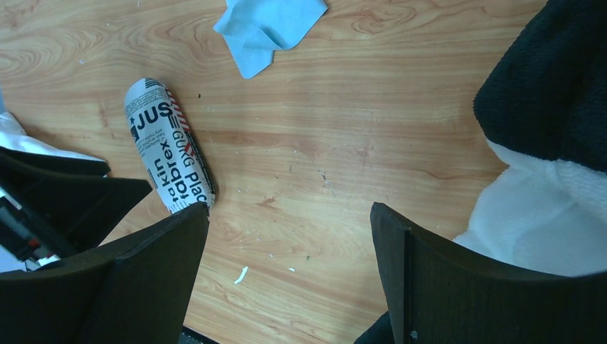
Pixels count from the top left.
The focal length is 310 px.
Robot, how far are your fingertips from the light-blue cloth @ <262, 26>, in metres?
0.180 m
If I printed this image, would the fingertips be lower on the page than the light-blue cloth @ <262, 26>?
yes
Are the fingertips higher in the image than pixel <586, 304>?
yes
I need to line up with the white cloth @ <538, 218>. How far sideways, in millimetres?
104 mm to the right
